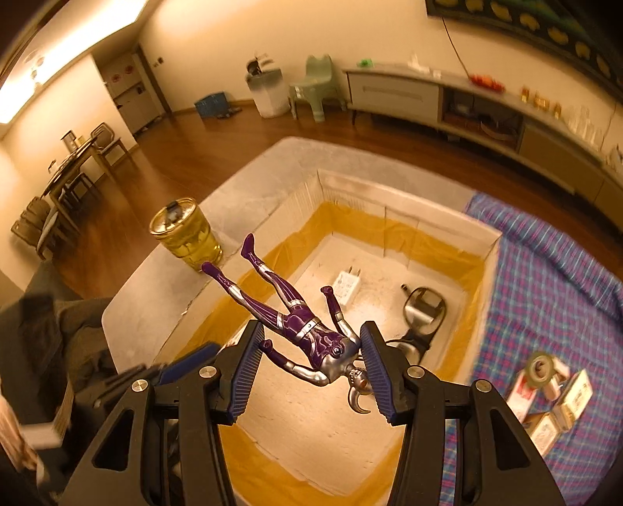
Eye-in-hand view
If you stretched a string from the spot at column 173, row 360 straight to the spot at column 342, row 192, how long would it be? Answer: Approximately 0.267 m.
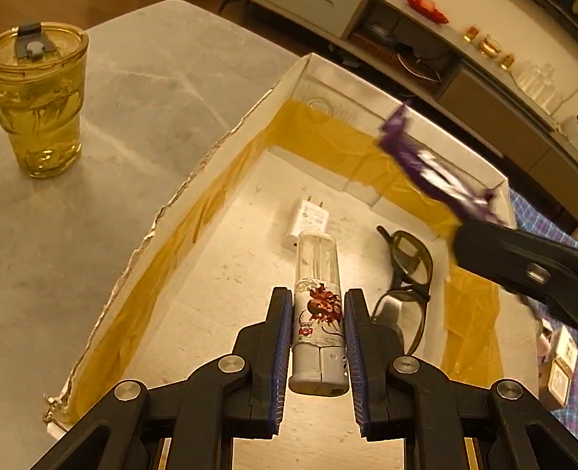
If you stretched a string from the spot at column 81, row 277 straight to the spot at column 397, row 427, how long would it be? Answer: Approximately 0.235 m.
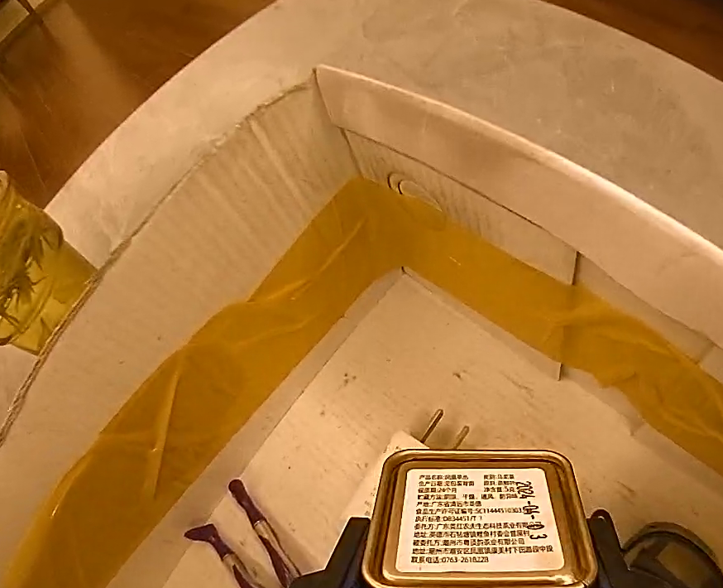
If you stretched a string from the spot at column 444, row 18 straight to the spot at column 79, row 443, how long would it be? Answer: Approximately 0.360 m.
